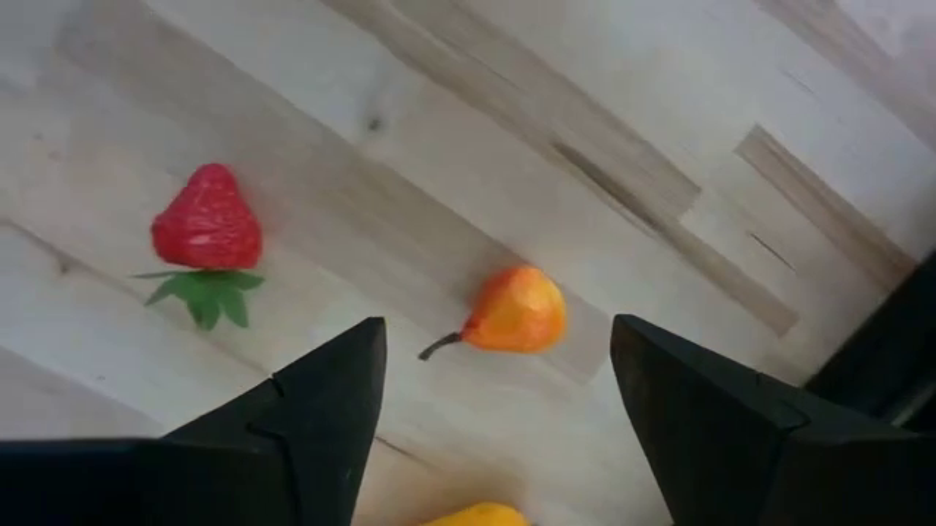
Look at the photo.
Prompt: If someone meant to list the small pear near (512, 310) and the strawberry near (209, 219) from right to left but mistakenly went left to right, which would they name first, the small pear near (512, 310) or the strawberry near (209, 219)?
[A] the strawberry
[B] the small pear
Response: [A]

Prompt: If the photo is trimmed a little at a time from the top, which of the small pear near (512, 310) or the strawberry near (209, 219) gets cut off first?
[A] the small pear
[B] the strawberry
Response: [B]

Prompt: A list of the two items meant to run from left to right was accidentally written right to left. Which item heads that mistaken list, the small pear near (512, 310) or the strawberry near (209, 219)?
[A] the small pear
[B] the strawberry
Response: [A]

